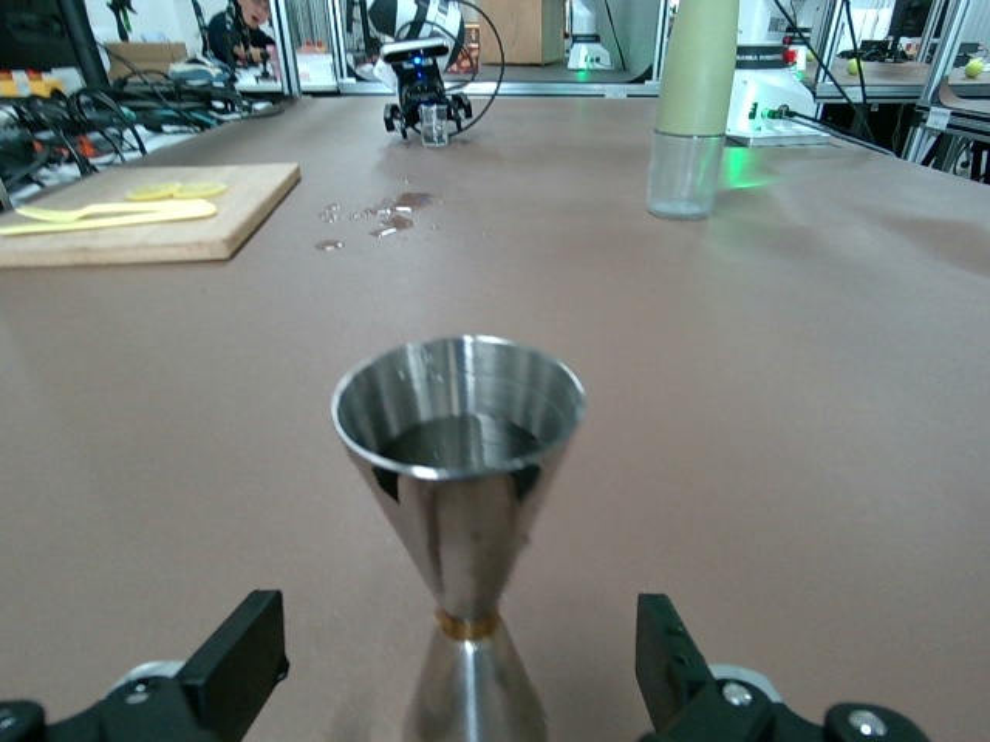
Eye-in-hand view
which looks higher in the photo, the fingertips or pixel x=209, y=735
The fingertips.
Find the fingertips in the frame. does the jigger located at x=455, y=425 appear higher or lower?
Higher.
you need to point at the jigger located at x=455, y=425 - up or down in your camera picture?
Up.
